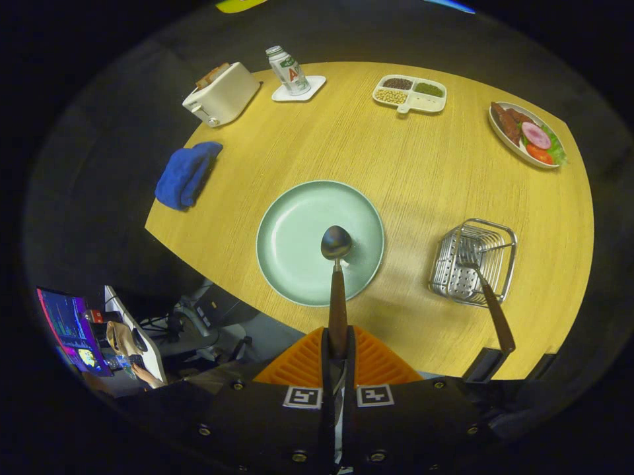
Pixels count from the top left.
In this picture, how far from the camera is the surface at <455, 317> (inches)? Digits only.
10.0
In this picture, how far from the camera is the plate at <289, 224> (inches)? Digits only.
14.7
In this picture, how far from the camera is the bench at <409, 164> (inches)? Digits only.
13.2
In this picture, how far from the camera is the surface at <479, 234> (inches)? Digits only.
9.8
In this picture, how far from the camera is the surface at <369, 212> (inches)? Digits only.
12.7
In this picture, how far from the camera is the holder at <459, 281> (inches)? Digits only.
10.3
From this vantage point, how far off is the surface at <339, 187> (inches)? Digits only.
13.5
